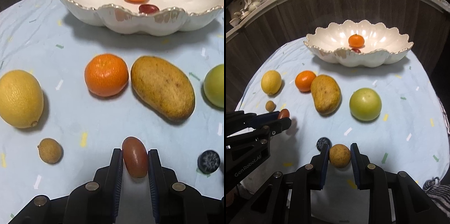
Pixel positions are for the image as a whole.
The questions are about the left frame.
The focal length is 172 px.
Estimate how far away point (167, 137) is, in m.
0.160
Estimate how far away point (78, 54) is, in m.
0.208
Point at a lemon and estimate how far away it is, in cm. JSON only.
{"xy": [19, 98], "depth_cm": 12.7}
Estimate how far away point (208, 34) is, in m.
0.234
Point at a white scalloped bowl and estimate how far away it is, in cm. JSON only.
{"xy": [192, 4], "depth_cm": 26.3}
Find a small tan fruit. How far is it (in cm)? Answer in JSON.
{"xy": [50, 150], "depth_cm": 13.4}
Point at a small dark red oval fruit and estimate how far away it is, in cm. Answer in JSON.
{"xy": [135, 156], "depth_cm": 11.3}
